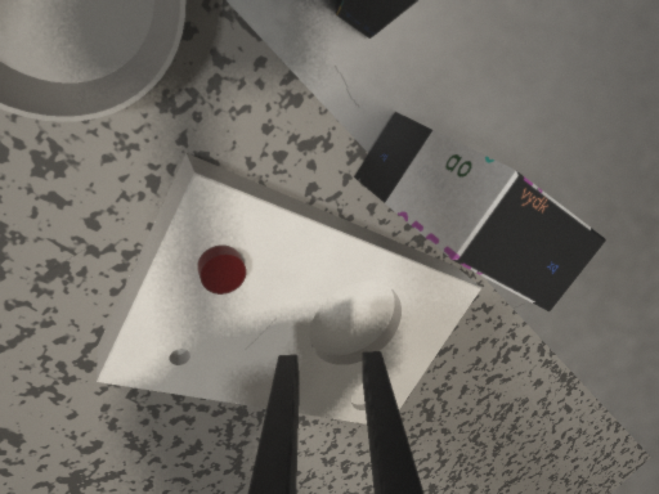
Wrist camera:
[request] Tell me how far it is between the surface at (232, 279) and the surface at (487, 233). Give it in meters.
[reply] 0.076
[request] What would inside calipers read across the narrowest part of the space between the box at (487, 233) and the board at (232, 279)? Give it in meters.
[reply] 0.013
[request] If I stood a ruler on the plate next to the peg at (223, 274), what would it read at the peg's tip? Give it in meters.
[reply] 0.006
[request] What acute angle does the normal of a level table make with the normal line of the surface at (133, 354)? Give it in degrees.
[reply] 0
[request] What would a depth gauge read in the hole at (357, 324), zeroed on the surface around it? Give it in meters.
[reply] 0.006
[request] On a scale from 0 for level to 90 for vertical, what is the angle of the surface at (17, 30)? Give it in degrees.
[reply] 0
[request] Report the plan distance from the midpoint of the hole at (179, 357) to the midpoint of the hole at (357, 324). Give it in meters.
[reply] 0.065
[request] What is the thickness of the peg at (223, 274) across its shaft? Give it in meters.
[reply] 0.014
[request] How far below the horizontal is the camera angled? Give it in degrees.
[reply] 55
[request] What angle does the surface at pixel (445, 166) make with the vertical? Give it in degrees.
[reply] 0
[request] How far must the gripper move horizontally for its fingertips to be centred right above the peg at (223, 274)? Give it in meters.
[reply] 0.040
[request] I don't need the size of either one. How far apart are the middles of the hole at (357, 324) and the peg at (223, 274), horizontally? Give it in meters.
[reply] 0.061
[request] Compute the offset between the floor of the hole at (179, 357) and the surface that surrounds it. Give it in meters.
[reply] 0.006
